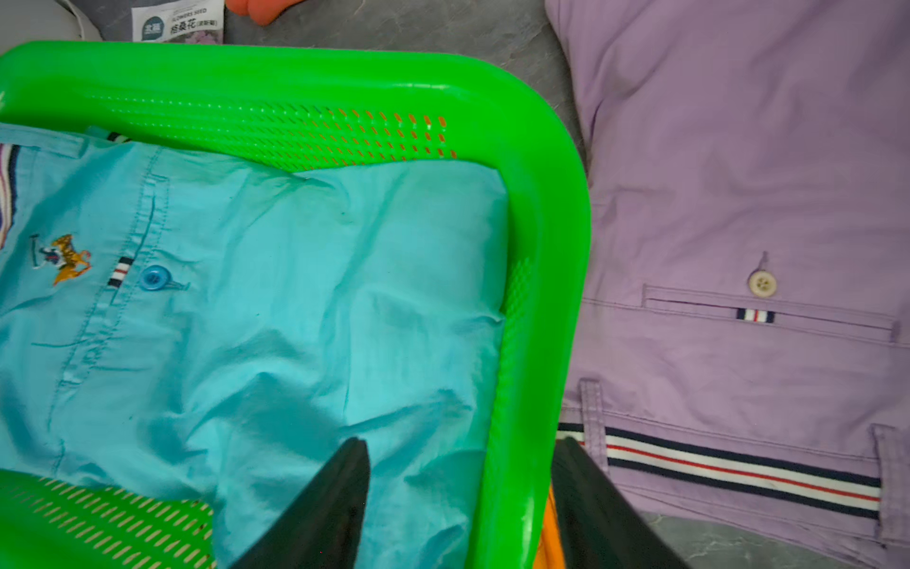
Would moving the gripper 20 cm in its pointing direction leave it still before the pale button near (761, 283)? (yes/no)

no

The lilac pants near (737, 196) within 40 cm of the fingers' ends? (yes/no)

yes

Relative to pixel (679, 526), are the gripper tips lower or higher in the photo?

higher

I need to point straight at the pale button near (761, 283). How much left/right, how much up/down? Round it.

18 cm right and 0 cm up

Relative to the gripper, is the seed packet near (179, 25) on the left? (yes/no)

yes

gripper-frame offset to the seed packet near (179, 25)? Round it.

27 cm left, 16 cm up and 31 cm forward

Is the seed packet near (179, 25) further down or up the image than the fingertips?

up

